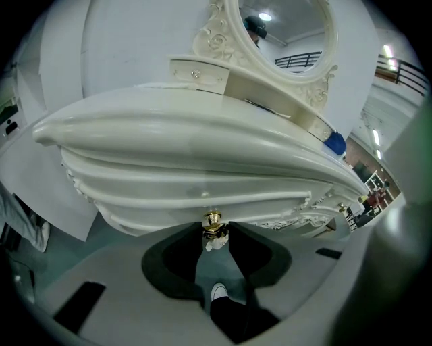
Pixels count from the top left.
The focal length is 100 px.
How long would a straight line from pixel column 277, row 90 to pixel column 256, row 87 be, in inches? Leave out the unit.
2.7
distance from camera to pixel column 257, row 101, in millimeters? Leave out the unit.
341
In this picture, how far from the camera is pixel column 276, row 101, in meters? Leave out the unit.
0.306
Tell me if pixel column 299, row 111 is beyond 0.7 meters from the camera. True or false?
false
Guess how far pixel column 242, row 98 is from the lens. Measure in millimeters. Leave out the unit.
338
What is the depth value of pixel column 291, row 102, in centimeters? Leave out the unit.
27.3
